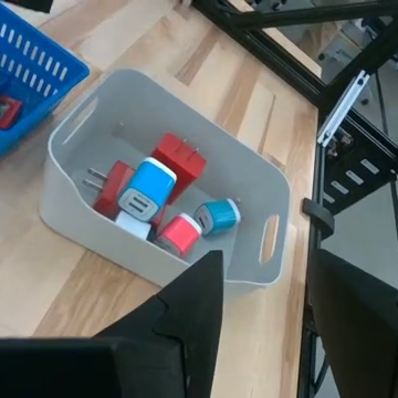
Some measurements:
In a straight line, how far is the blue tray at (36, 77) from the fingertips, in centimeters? About 31.9 cm
